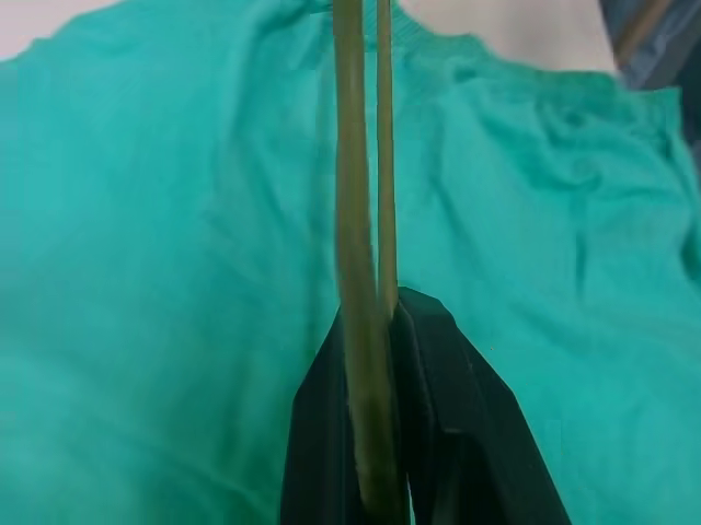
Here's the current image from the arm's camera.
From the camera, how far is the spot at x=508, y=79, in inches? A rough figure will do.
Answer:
9 inches
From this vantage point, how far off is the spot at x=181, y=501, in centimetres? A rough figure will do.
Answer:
12 centimetres
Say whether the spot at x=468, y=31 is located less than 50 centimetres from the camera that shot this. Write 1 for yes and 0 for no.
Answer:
1
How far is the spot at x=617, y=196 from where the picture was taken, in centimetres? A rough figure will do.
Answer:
20 centimetres
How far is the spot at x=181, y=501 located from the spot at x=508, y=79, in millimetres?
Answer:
245 millimetres
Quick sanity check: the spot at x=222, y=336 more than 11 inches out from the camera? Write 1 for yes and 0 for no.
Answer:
0
